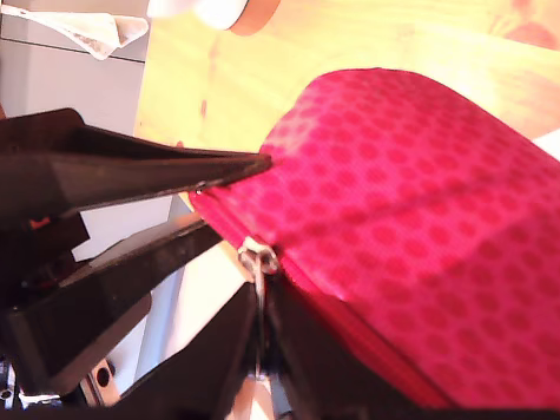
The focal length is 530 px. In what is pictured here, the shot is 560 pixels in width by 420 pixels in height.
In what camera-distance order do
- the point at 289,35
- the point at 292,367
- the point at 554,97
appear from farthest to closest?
the point at 289,35
the point at 554,97
the point at 292,367

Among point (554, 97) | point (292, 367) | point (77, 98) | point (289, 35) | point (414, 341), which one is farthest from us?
point (77, 98)

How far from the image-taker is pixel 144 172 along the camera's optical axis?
145 millimetres

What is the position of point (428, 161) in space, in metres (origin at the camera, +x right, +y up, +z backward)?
(0.041, 0.014, -0.150)

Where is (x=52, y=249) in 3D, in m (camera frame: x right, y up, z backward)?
(-0.074, -0.013, -0.170)

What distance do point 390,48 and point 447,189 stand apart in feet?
0.825

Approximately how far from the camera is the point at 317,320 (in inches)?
4.64

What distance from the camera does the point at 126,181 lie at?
14.5 centimetres

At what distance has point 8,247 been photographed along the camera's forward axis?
157 mm

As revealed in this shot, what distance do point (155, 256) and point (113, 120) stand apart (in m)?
2.285

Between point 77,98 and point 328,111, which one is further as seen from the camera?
point 77,98

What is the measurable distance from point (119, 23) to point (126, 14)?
0.230ft

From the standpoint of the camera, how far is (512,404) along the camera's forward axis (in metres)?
0.114

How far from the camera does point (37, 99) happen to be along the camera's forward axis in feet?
6.920

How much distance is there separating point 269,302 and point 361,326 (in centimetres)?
2.0

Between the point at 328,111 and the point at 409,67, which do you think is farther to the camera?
the point at 409,67

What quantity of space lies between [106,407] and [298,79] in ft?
1.418

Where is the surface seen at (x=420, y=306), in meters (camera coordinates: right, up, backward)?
(0.032, -0.022, -0.124)

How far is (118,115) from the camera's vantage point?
228.9cm

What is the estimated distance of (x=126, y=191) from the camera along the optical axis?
0.146m

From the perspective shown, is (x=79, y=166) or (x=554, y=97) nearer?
(x=79, y=166)

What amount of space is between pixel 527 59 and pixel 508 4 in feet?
0.117

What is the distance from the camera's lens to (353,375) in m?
0.089
